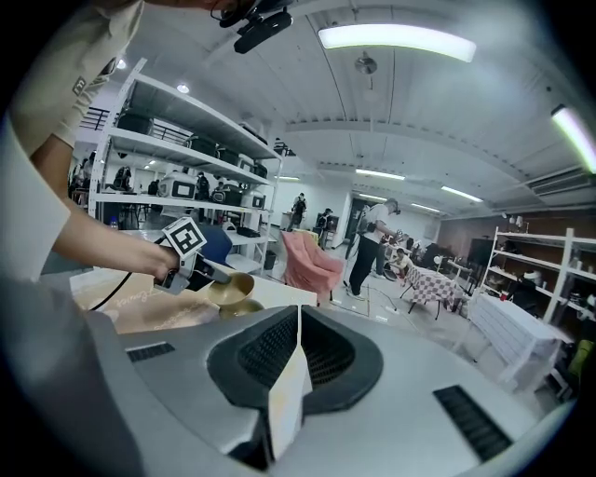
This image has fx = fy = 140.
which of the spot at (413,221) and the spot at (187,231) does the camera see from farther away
The spot at (413,221)
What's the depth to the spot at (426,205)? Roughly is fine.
Approx. 14 feet
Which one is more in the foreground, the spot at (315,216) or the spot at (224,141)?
The spot at (224,141)
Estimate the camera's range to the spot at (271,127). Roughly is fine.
Approx. 7 feet
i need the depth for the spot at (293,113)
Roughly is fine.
Approx. 7 feet
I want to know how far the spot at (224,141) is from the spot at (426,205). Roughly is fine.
Approx. 21 feet
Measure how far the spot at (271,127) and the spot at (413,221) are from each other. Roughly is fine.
Approx. 18 feet
